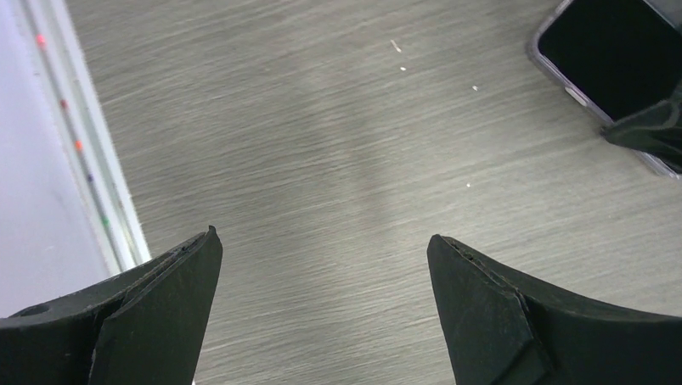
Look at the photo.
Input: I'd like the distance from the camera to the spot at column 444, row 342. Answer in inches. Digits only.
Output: 11.8
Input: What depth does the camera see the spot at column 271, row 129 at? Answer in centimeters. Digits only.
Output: 29.0
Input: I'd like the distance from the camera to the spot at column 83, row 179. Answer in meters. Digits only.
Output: 0.315
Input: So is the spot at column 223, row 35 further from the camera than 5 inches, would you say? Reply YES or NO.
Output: YES
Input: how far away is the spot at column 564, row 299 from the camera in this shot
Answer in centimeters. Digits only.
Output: 8.1
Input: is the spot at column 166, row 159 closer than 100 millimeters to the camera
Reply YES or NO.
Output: NO
